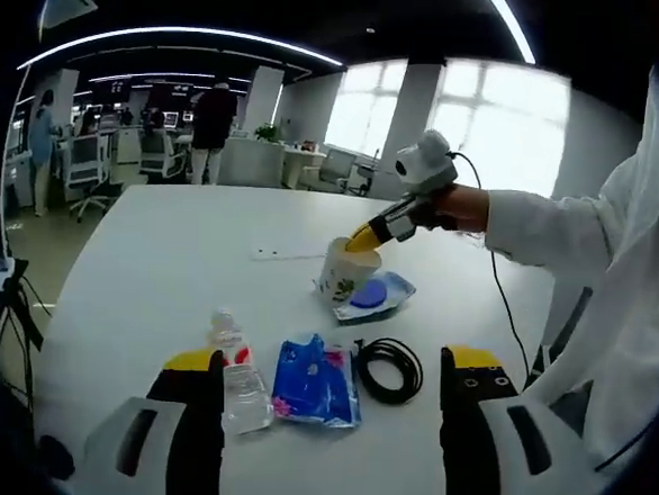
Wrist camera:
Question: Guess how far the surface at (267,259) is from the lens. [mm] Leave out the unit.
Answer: 534

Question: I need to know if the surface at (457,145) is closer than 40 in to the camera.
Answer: No.

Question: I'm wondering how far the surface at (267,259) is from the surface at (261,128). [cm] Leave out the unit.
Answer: 348.0

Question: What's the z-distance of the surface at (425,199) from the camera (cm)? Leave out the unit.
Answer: 28.4

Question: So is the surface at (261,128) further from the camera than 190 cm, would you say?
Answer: Yes.

